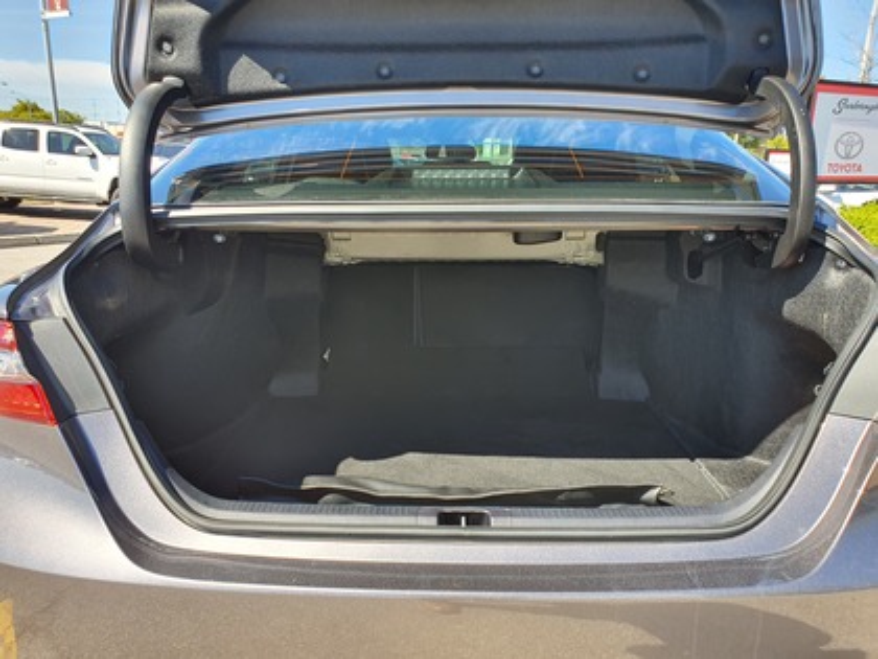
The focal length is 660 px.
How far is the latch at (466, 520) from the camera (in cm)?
97.5
